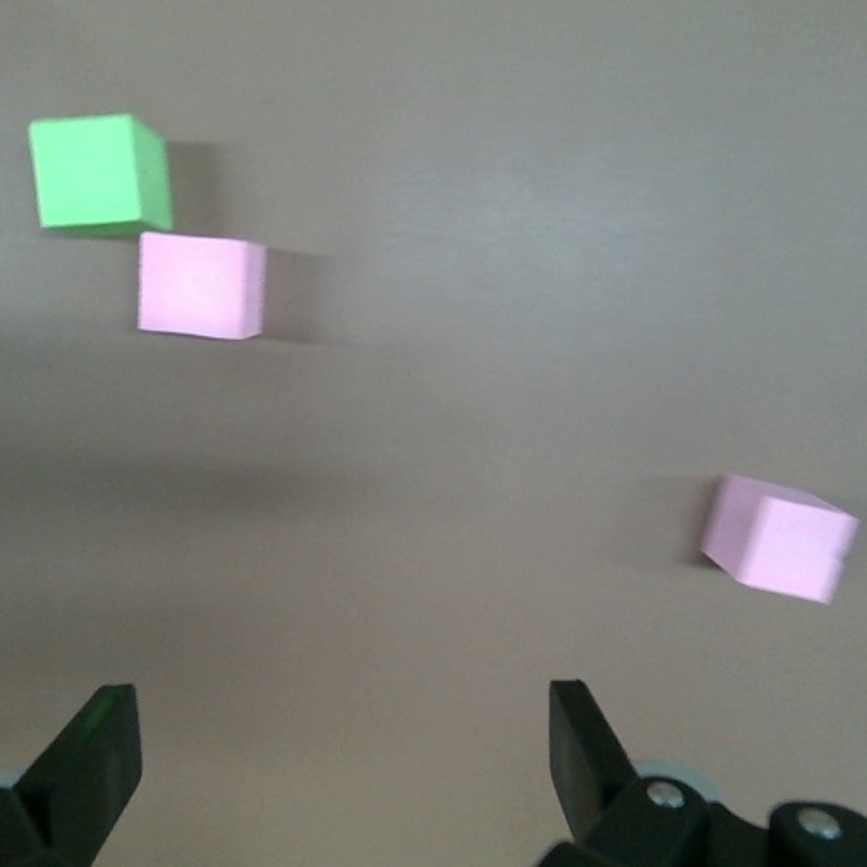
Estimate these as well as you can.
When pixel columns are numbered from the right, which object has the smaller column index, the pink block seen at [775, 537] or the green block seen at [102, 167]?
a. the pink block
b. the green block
a
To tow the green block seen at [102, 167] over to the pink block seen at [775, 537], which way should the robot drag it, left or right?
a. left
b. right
b
